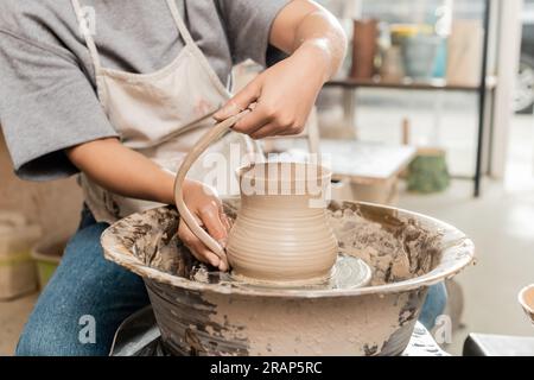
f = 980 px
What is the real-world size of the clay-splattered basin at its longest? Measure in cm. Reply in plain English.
About 43 cm.
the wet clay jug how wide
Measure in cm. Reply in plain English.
It's about 17 cm across.
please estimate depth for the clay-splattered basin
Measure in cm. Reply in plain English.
110 cm from the camera.
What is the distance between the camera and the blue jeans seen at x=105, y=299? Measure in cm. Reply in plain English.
Estimated at 145 cm.
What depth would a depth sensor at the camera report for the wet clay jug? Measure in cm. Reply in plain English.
Looks like 126 cm.
